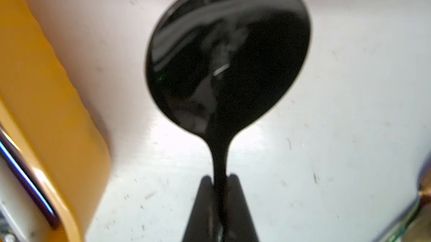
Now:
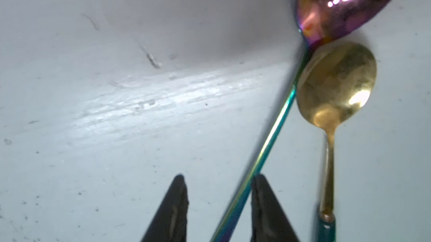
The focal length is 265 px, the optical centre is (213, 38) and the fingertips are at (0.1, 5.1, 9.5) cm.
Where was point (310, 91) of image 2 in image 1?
[412, 233]
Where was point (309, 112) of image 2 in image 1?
out of view
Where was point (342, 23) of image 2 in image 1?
out of view
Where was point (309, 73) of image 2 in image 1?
[417, 223]
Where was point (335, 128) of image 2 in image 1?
out of view
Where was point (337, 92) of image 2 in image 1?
[429, 238]
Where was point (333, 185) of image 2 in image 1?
out of view
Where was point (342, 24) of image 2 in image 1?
out of view
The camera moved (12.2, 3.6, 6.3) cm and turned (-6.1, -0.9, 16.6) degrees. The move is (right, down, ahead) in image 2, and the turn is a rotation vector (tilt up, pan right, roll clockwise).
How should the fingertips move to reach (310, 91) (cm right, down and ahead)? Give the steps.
In image 1: (412, 233)
Lens distortion: small
Without the rotation = (412, 233) rotated by (6.1, 0.9, -16.6) degrees = (449, 134)
Disparity in x = 449 - 310 = 139 px
Pixels from centre = 449 - 213 = 236 px
Depth = (focal length × move right - pixels from centre × move ahead) / disparity = (265 × 12.2 - 236 × 6.3) / 139 = (3233 - 1486.8) / 139 = 1746.2 / 139 = 12.6 cm
Right of the camera = (x - centre x) × depth / focal length = (310 - 213) × 12.6 / 265 = 4.6 cm
Down from the camera = (y - centre y) × depth / focal length = (91 - 38) × 12.6 / 265 = 2.5 cm
From the fingertips = (right, down, depth) - fingertips = (4.6, 2.5, 12.6) - (0.1, 5.1, 9.5) = (4.5, -2.6, 3.1) cm
If I closed now, would that point be between the fingertips? no
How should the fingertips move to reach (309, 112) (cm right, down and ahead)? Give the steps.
In image 1: out of view, so can't triangulate
Depth ≈ 12.5 cm
Right of the camera ≈ 4.5 cm
Down from the camera ≈ 3.3 cm
From the fingertips = (right, down, depth) - fingertips = (4.5, 3.3, 12.5) - (0.1, 5.1, 9.5) = (4.4, -1.8, 3.0) cm
If I closed now, would that point be between the fingertips? no
